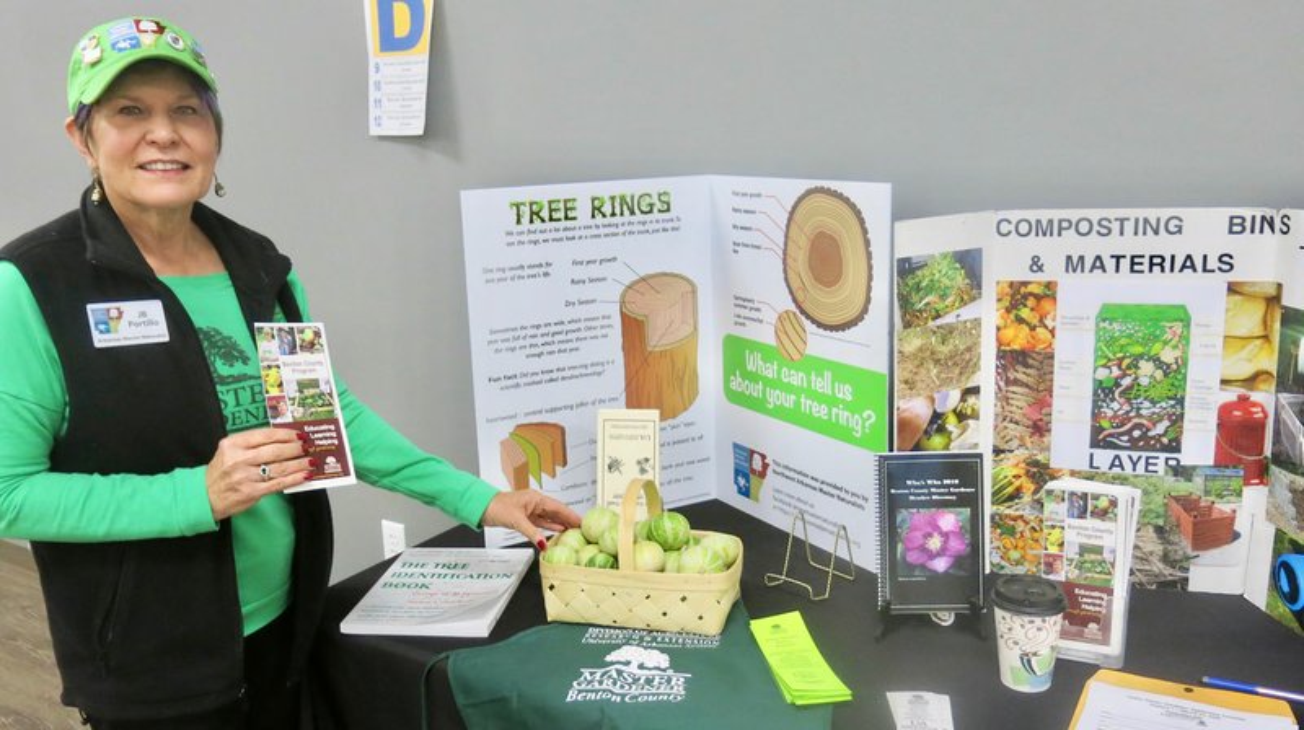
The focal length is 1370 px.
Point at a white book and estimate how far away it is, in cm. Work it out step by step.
Position in the image: (440, 592)
Edge pixels: (339, 623), (528, 567)
Size in the image = √((528 - 339)² + (623 - 567)²) = 197 px
Real size ≈ 28.7 cm
Depth = focal length · real size / size in the image = 1370 · 28.7 / 197 = 199.6 cm
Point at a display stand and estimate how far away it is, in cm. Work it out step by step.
Position in the image: (936, 618)
Edge pixels: (879, 620), (985, 616)
Size in the image = √((985 - 879)² + (620 - 616)²) = 106 px
Real size ≈ 14.2 cm
Depth = focal length · real size / size in the image = 1370 · 14.2 / 106 = 183.5 cm
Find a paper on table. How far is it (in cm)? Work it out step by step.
Position in the image: (797, 660)
Edge pixels: (763, 618), (828, 701)
Size in the image = √((828 - 763)² + (701 - 618)²) = 105 px
Real size ≈ 13.4 cm
Depth = focal length · real size / size in the image = 1370 · 13.4 / 105 = 174.8 cm
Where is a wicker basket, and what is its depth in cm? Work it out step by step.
Position in the image: (639, 587)
Edge pixels: (543, 580), (737, 592)
Size in the image = √((737 - 543)² + (592 - 580)²) = 194 px
Real size ≈ 25.7 cm
Depth = focal length · real size / size in the image = 1370 · 25.7 / 194 = 181.5 cm
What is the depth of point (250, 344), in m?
1.86
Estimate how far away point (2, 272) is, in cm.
168.1
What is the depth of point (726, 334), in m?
2.26
